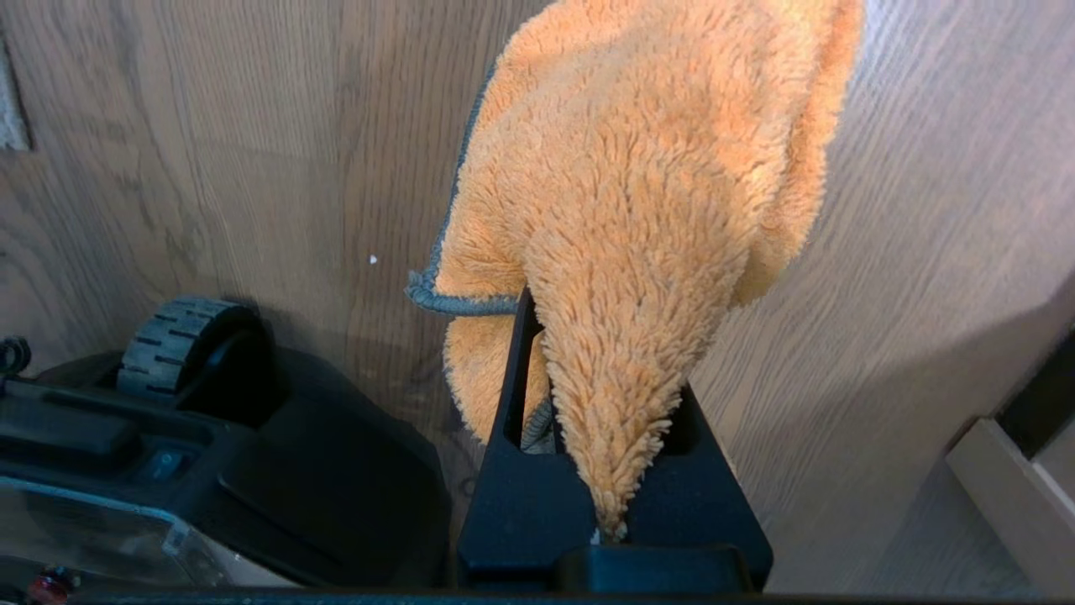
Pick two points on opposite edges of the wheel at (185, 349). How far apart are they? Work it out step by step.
Actual size ≈ 6.5 cm
Endpoints: (157, 311), (201, 370)
Apparent size = √((201 - 157)² + (370 - 311)²) = 74 px
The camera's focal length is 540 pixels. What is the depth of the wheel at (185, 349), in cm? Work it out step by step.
Distance from the camera = focal length × actual size / apparent size = 540 × 6.5 / 74 = 47.4 cm
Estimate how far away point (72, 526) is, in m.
0.331
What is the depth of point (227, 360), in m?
0.474
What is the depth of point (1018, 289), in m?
0.449
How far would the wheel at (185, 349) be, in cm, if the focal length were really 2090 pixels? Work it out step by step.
Distance from the camera = focal length × actual size / apparent size = 2090 × 6.5 / 74 = 183.6 cm
